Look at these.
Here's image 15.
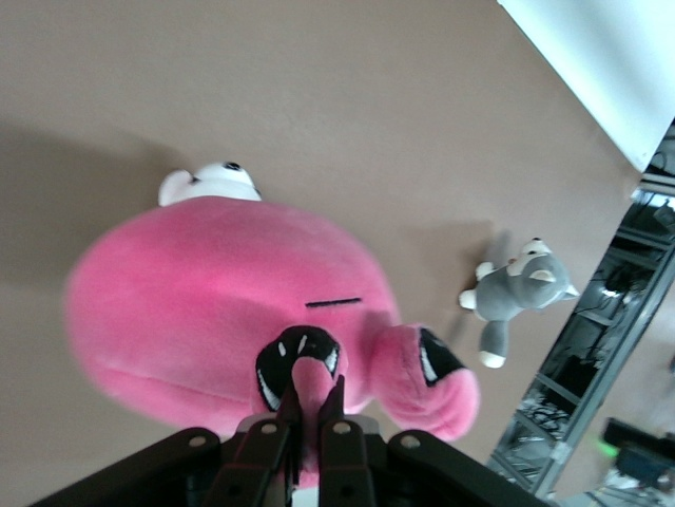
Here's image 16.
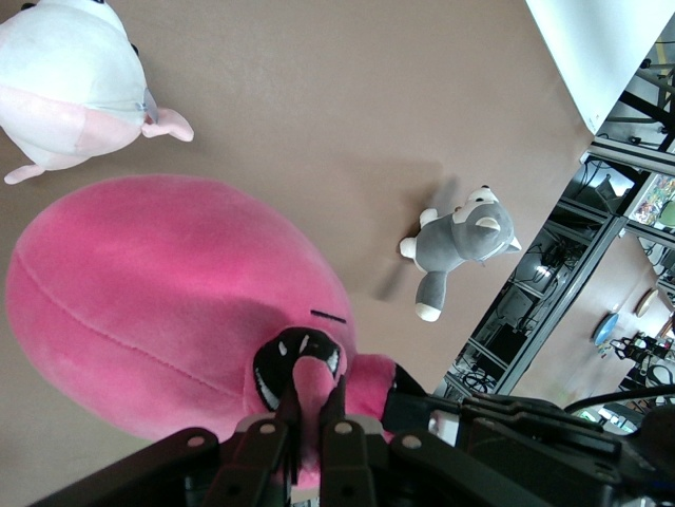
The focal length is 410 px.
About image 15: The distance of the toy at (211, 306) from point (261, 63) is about 40.1 centimeters.
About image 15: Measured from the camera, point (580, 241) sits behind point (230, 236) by 85.6 centimeters.
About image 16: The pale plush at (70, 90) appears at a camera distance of 25.2 centimeters.
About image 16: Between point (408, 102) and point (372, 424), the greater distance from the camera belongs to point (408, 102).
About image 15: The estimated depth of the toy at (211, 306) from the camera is 18.2 centimeters.
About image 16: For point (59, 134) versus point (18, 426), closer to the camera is point (59, 134).
